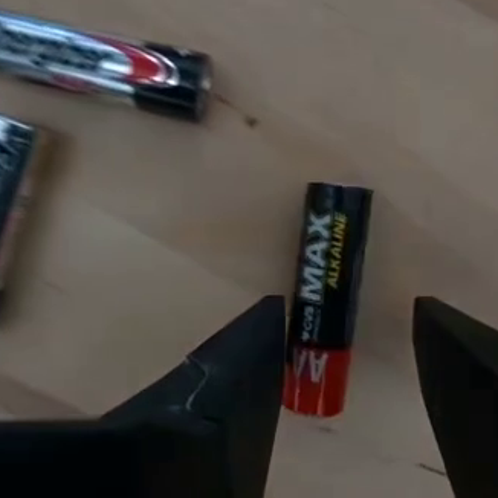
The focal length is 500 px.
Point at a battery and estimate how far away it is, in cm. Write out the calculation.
Pixel: (150, 74)
Edges: (74, 92), (86, 33)
Apparent size = sqrt((86 - 74)**2 + (92 - 33)**2) = 60 px
Actual size ~ 1.2 cm
Depth = focal length * actual size / apparent size = 500 * 1.2 / 60 = 10.0 cm
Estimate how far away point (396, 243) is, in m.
0.112
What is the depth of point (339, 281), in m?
0.104
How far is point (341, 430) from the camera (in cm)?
11.6
